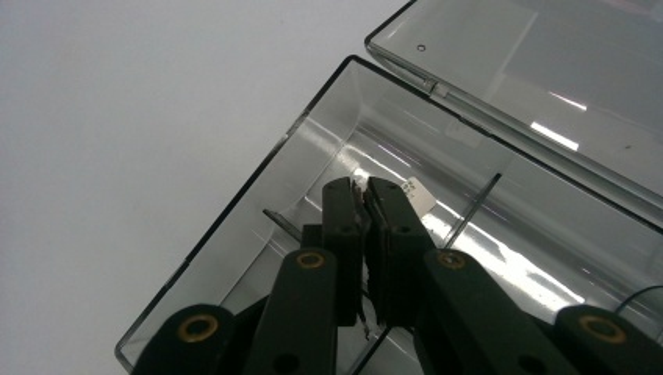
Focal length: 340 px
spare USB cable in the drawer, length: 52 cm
Query: What's the distance to the white tag @ (x=421, y=196) from the camera position in inches? Roughly is fine.
Result: 5in.
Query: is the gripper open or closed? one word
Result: Closed
Query: Estimate depth: the spot at pixel (x=63, y=202). Measure in inches. Roughly is fine.
Result: 7in.
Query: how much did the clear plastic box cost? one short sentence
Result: Can't tell the price from a photo.
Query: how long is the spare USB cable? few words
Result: 52 cm
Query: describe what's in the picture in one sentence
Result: A black two-fingered gripper reaches into a clear plastic compartment box with a hinged lid, sitting on a plain pale surface, with a small white tag near the fingertips.
Query: What's the depth of the box @ (x=258, y=171) in this frame in inches? Roughly is fine.
Result: 4in.
